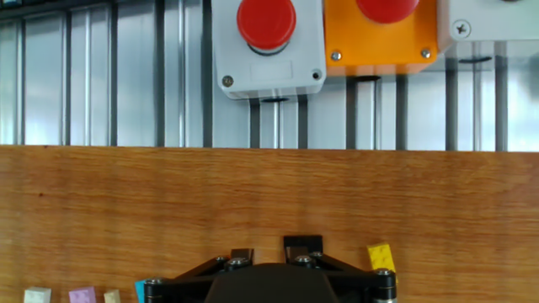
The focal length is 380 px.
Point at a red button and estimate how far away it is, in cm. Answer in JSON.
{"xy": [265, 23], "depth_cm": 22.0}
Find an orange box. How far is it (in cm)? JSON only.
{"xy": [383, 46], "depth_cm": 25.0}
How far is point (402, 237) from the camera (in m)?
0.312
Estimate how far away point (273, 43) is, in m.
0.222
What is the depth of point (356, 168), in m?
0.313
